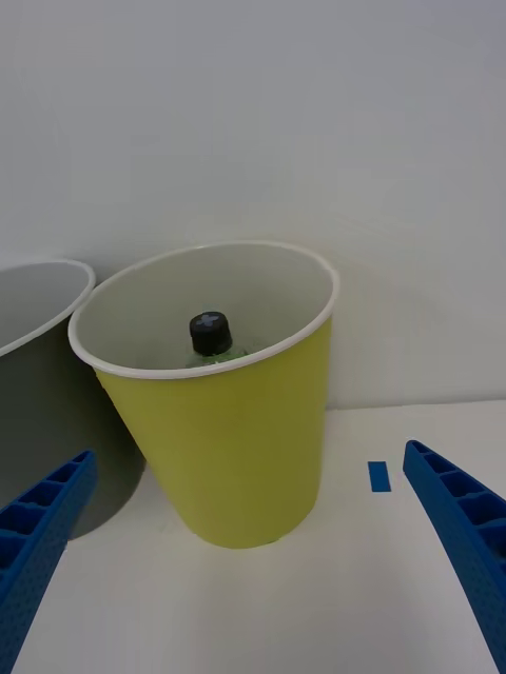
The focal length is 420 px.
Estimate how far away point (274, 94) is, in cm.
34.3
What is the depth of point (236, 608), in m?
0.340
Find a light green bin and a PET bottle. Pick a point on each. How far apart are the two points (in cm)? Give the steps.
Light green bin: at (227, 442), depth ≈ 28.4 cm
PET bottle: at (210, 339), depth ≈ 30.1 cm
Offset in the image plane ≈ 7.2 cm
Depth offset = 30.1 - 28.4 = 1.7 cm
Distance = √(offset in the image plane² + depth offset²) = √(7.2² + 1.7²) = 7.4 cm
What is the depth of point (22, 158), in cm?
38.0
